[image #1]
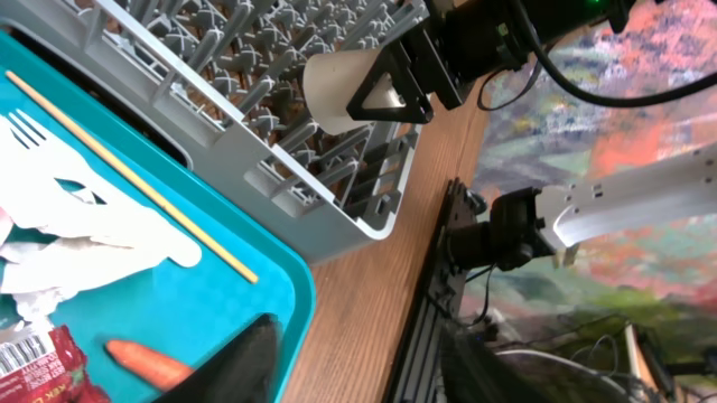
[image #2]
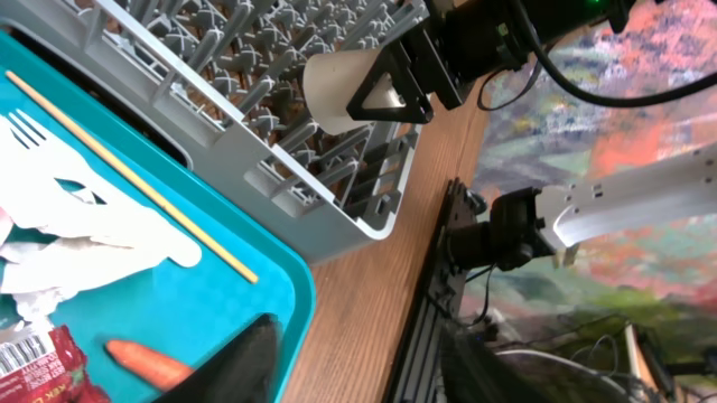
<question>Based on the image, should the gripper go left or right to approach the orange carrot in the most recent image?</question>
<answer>left</answer>
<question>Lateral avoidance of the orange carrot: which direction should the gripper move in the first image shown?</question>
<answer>right</answer>
